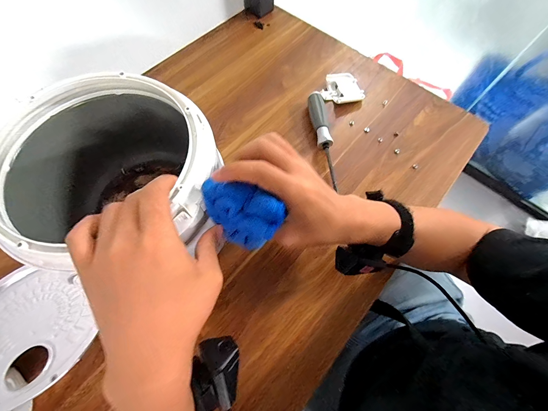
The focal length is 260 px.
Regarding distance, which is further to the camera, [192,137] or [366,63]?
[366,63]

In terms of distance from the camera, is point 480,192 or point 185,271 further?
point 480,192

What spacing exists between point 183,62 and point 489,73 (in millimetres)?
1108

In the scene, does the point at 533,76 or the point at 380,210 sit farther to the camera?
the point at 533,76

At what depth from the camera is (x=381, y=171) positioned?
1.476ft

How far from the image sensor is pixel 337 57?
55.6cm

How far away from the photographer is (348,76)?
52.8cm

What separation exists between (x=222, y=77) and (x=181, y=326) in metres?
0.514

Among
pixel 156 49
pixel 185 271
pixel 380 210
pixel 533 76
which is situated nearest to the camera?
pixel 185 271

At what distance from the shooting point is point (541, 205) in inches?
45.89

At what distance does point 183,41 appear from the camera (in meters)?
0.568

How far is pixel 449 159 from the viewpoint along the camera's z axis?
467 millimetres

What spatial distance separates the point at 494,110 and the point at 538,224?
615 millimetres

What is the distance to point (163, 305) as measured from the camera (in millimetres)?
159

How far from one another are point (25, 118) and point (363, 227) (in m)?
0.341

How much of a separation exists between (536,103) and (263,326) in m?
1.265

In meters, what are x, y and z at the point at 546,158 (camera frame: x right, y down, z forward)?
(1.100, -0.189, 1.040)

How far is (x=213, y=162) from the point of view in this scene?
9.77 inches

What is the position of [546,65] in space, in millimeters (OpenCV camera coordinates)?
(885, -455, 836)

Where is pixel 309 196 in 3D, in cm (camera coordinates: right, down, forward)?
(3.0, -0.8, 21.7)

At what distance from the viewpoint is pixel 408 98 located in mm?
521

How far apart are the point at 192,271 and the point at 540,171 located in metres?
1.498

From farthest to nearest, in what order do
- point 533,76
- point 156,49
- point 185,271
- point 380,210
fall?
point 533,76
point 156,49
point 380,210
point 185,271
